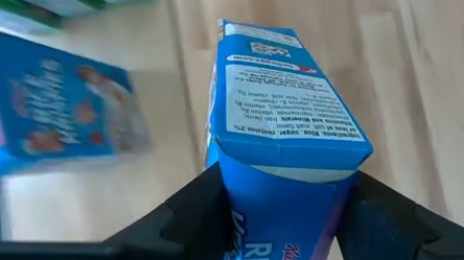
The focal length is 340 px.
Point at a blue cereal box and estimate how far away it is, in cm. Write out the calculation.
Location: (36, 104)
Endpoints: (23, 39), (46, 160)
Apparent span = √((46 − 23)² + (160 − 39)²) = 123 px
Physical span ≈ 7.3 cm
Depth = focal length × physical span / apparent span = 340 × 7.3 / 123 = 20.2 cm
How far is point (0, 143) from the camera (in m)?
0.164
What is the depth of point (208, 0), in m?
0.433
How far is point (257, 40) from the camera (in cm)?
14.1
